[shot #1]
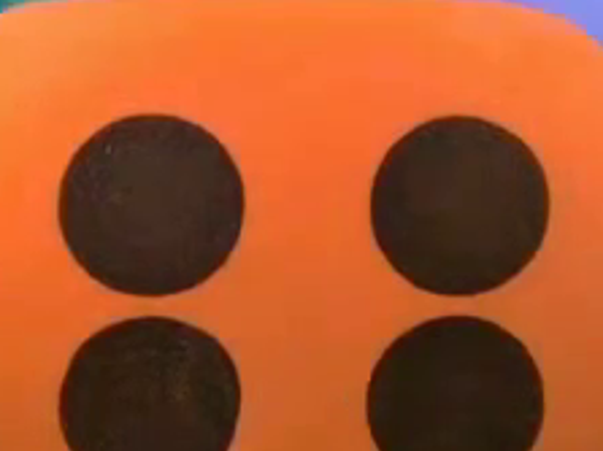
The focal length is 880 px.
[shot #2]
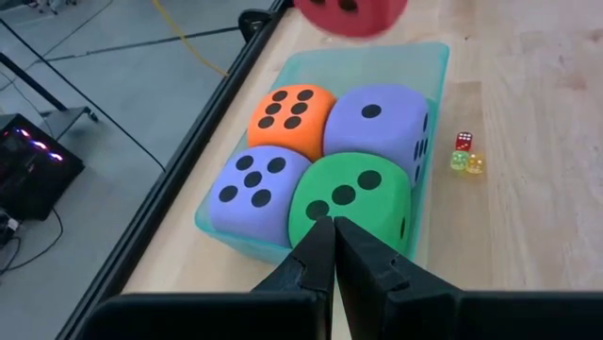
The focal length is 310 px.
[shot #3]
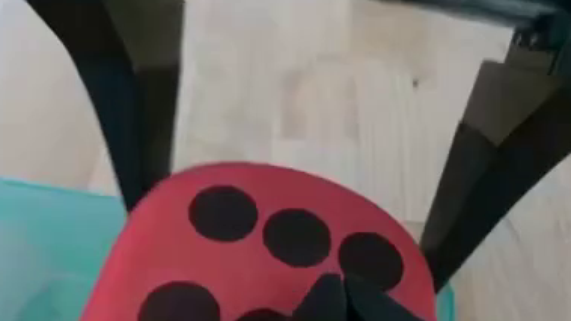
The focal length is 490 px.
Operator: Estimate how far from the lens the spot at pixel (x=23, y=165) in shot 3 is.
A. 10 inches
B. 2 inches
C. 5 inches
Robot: A
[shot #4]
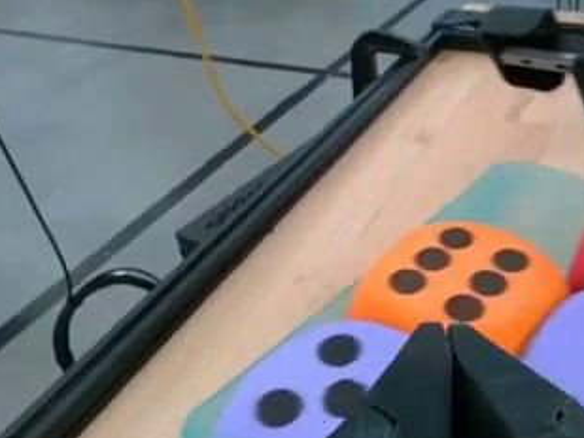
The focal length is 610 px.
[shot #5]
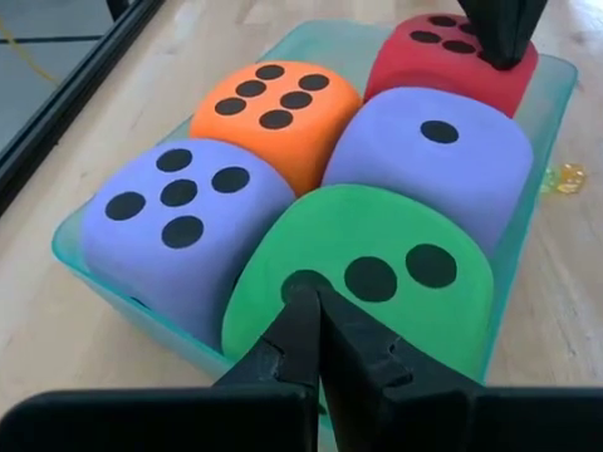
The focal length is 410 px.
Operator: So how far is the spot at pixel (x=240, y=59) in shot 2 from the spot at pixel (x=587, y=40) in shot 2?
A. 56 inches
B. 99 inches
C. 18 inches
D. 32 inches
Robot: C
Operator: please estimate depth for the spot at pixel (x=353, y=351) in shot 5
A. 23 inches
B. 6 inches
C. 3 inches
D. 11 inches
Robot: C
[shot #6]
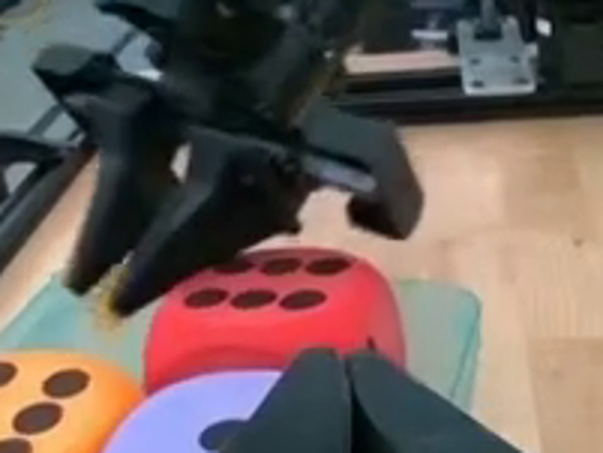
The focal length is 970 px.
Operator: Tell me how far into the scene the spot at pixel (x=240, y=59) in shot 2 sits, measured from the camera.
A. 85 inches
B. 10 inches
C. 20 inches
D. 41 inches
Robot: C
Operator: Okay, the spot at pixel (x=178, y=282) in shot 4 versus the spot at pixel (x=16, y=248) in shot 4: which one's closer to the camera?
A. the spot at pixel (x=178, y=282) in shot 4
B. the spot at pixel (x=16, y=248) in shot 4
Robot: A
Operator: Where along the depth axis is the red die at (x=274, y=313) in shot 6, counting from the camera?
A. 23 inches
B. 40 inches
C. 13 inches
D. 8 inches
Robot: C
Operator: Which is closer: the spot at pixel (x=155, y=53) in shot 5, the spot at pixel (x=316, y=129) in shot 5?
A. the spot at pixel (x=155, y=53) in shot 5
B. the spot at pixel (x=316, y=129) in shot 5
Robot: B
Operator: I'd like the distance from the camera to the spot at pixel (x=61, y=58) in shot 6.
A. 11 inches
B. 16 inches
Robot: B
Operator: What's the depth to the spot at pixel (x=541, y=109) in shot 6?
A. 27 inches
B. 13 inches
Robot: A
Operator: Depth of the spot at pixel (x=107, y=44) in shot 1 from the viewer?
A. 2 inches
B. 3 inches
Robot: B
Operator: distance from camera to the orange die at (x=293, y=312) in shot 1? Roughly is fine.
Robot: 3 inches
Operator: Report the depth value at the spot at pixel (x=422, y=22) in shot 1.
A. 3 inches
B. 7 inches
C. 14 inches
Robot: A
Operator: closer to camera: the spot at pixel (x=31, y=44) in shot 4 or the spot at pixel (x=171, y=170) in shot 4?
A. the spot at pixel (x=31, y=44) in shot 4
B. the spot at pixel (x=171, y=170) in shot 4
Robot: B
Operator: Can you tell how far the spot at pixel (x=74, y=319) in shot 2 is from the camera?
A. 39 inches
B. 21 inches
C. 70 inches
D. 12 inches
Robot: D
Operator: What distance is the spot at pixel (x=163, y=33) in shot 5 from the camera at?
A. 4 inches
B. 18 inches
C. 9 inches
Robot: B
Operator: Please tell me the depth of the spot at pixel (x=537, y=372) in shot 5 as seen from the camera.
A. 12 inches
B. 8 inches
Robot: B
